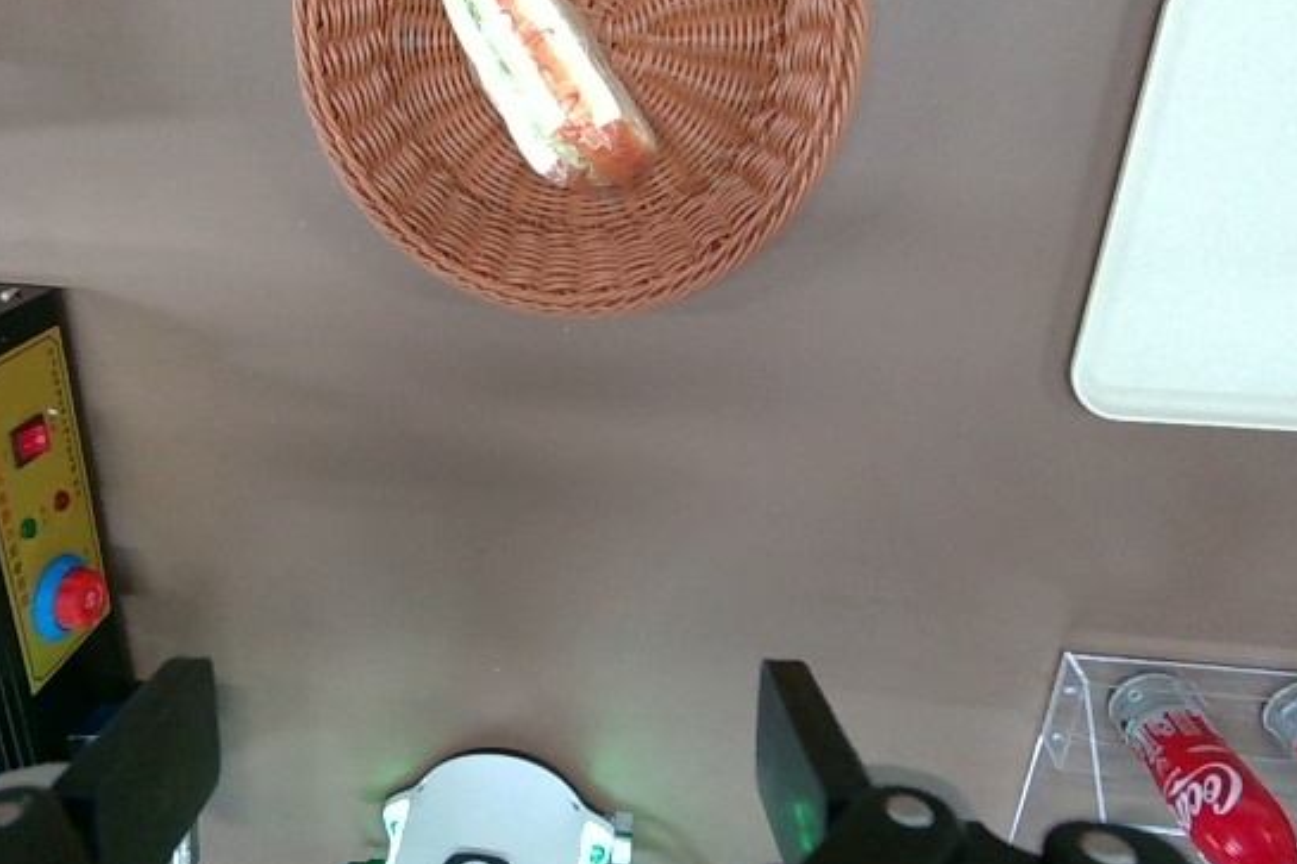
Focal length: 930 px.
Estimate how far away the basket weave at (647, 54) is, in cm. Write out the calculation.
Physical span ≈ 29.0 cm
Edges: (298, 54), (862, 54)
Span in the image = 862 - 298 = 564 px
Depth = focal length × physical span / span in the image = 930 × 29.0 / 564 = 47.8 cm
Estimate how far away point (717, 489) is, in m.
0.615
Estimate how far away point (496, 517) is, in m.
0.643
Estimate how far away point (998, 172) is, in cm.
52.0
